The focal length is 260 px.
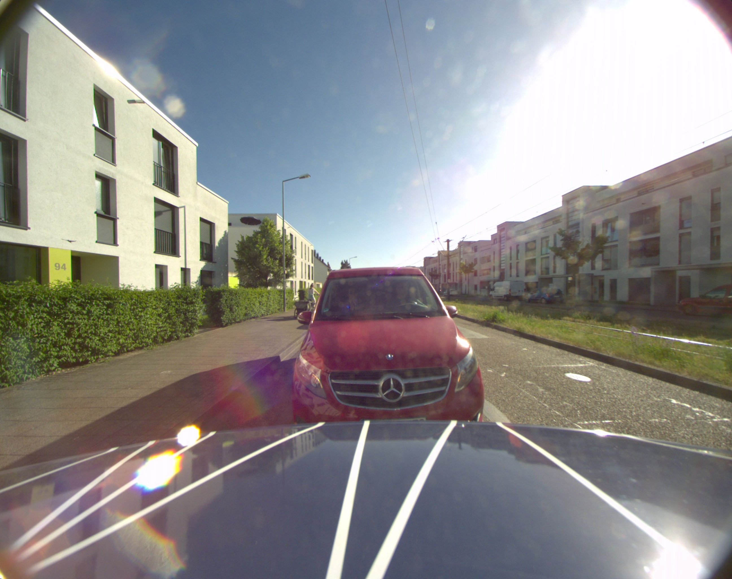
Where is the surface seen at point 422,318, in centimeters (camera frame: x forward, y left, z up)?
(392, -84, -40)

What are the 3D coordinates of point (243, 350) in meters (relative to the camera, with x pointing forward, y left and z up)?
(6.74, 3.24, -1.52)

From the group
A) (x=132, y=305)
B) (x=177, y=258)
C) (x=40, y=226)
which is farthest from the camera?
(x=177, y=258)

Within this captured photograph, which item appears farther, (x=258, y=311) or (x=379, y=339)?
(x=258, y=311)

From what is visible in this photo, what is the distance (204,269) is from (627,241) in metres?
35.8

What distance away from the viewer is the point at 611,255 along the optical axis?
26.5 meters

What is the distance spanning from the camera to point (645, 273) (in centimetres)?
2322

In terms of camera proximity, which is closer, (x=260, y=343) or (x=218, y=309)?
(x=260, y=343)

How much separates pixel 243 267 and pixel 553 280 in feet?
115

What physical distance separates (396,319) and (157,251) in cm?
1211

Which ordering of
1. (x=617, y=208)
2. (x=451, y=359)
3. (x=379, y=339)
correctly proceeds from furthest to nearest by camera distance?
(x=617, y=208)
(x=379, y=339)
(x=451, y=359)

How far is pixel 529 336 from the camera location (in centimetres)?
750

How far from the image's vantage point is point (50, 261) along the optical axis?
23.7ft

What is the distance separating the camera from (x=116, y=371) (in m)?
5.00

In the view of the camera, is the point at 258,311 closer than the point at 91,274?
No

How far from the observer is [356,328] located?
300 cm

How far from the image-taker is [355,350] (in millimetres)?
2450

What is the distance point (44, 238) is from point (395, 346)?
34.4 ft

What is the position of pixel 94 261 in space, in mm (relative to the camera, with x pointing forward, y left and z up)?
(9153, 9721, 1103)

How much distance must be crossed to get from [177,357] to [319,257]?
219ft

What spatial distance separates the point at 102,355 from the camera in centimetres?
513

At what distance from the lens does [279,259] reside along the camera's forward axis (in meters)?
17.7

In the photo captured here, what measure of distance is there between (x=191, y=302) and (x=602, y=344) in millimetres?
11195
